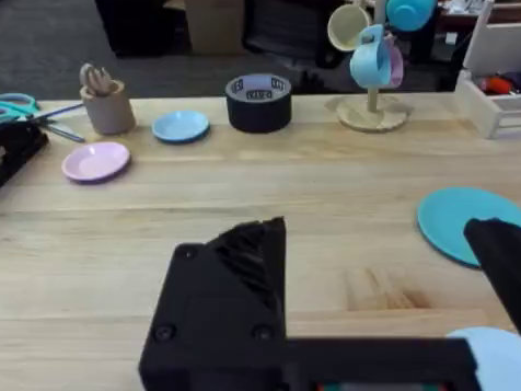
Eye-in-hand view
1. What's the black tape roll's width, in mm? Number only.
90
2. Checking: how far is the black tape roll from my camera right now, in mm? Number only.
533
